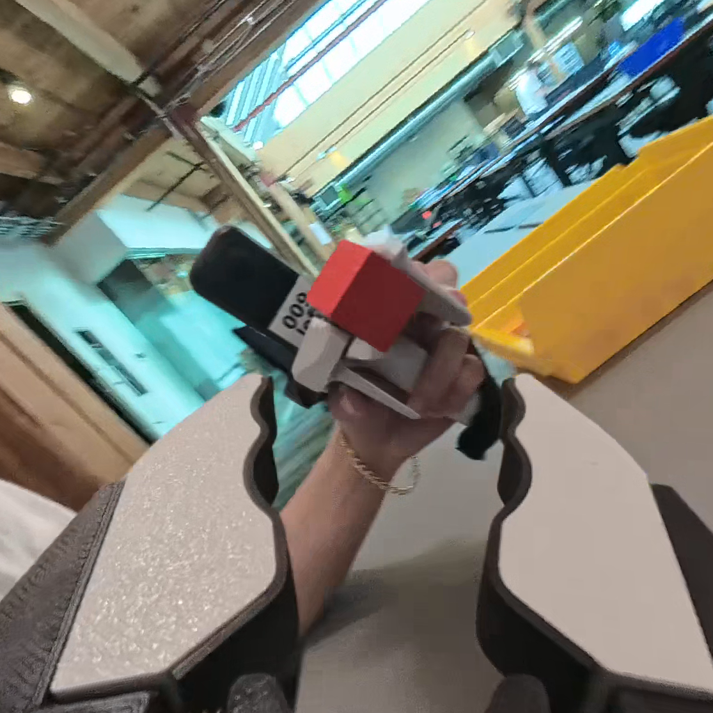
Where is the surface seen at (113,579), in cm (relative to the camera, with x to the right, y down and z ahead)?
(-3.4, 3.2, 7.2)

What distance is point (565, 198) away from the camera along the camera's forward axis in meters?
1.297

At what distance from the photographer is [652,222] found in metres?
0.427

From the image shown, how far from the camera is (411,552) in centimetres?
40.5

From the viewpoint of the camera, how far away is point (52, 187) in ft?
16.773

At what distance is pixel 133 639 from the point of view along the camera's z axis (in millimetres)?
64

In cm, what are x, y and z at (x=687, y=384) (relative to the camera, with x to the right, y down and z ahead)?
(23.5, 2.2, 34.9)

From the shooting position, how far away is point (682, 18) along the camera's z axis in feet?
10.077

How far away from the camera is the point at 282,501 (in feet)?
11.340

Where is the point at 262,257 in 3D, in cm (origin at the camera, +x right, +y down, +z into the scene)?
(-5.3, -5.5, 31.3)

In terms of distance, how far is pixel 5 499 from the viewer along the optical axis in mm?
421

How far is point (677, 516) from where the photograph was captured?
78 mm
